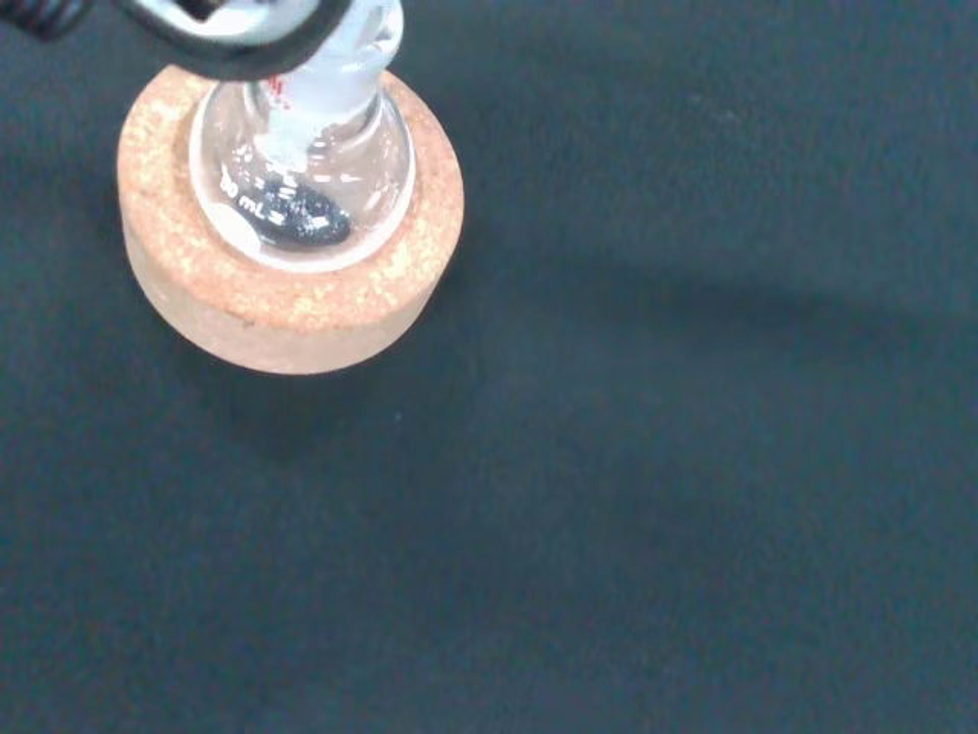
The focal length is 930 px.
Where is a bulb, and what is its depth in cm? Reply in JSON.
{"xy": [303, 152], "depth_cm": 19.7}
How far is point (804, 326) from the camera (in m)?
0.28
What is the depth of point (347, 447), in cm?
22.7
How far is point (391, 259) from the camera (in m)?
0.22
